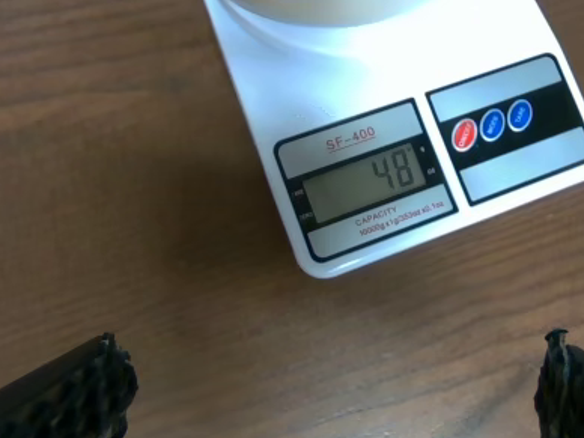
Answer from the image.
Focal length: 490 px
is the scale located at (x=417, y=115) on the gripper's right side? Yes
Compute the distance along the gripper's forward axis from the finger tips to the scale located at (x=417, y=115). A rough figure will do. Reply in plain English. 15 cm from the fingertips.
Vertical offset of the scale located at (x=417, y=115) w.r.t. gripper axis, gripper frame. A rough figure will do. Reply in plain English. You need 1 cm up.
